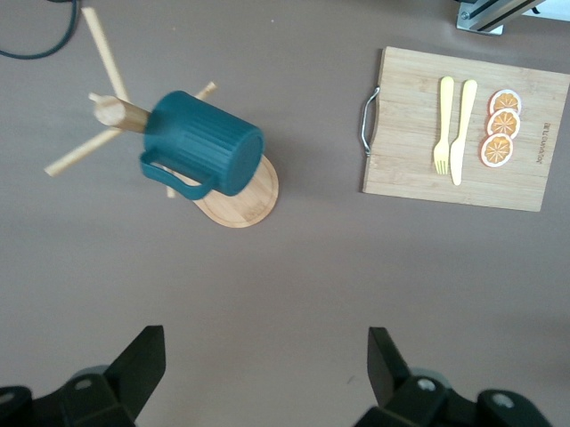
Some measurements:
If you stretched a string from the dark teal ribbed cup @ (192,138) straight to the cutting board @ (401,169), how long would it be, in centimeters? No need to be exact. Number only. 39
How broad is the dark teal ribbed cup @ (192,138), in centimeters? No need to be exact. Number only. 12
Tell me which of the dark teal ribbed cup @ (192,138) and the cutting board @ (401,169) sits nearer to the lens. dark teal ribbed cup
